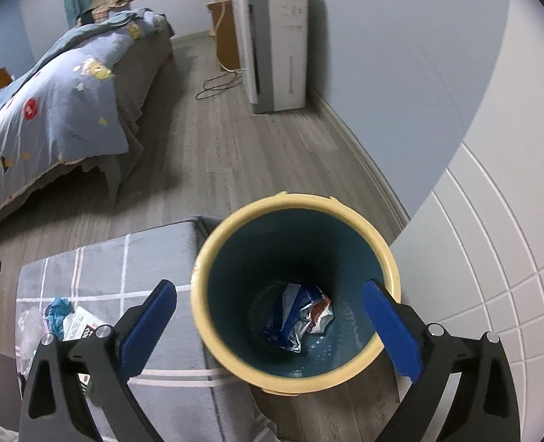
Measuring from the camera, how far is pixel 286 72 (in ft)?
2.571

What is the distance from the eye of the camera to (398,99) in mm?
436

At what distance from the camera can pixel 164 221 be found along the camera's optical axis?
640mm

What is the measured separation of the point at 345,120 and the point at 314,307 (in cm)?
62.7

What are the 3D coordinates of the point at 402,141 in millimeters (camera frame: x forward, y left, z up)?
(474, -318, 193)

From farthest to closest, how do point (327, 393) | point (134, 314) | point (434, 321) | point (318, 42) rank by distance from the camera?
point (318, 42)
point (327, 393)
point (434, 321)
point (134, 314)

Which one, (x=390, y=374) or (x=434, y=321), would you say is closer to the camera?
(x=434, y=321)

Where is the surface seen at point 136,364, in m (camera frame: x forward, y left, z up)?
(0.061, 0.049, -0.052)

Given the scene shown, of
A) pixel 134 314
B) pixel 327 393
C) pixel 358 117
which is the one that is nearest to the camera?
pixel 134 314

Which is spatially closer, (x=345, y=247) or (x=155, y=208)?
(x=345, y=247)

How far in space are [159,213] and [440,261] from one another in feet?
2.337

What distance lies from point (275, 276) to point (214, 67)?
1.532 metres

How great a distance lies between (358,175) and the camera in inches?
27.98

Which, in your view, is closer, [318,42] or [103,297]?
[103,297]

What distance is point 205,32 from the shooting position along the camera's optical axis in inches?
83.79

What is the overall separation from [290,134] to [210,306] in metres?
0.729

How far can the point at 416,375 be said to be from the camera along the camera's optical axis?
0.052m

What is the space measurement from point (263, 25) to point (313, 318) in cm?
91.0

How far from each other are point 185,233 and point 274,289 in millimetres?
236

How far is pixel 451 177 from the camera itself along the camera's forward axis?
0.219 m

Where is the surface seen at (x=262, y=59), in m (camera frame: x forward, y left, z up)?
(0.717, 0.033, 0.608)

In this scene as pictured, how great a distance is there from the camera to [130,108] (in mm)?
740

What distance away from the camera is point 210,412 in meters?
0.203
